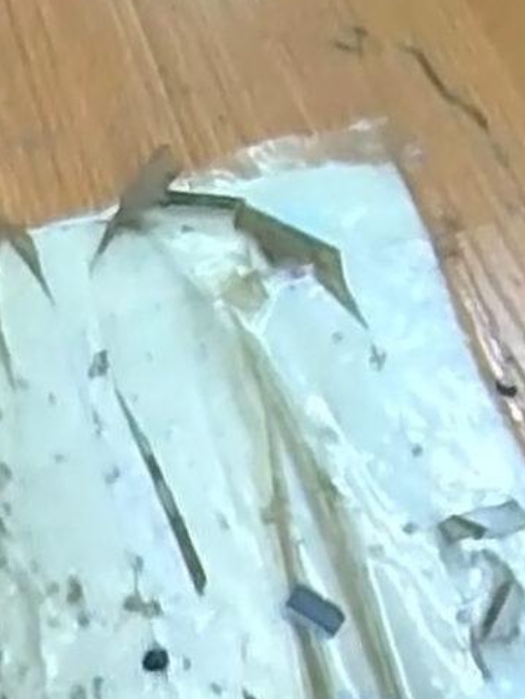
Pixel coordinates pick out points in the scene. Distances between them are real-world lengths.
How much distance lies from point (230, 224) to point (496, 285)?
49 millimetres

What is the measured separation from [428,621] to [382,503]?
0.78 inches

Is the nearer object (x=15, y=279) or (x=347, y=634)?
(x=347, y=634)

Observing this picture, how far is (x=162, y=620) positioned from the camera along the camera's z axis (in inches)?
6.98

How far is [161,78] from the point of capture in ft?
0.74

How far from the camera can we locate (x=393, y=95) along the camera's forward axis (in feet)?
0.74

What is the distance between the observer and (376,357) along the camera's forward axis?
197 mm

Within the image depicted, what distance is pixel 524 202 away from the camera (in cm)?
21.3

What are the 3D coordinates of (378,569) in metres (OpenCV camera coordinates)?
(0.018, 0.035, 0.180)

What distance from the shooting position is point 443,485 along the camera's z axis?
18.7cm

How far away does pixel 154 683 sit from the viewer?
0.567ft

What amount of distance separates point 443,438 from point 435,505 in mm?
12

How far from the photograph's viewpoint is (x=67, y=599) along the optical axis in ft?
0.59

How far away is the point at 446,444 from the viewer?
0.19 metres

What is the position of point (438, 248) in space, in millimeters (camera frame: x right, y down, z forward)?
(32, -19, 209)

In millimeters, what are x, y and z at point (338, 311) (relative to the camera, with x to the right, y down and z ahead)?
(13, -7, 201)

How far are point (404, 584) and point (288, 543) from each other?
0.76 inches

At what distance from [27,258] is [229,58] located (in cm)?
6.1
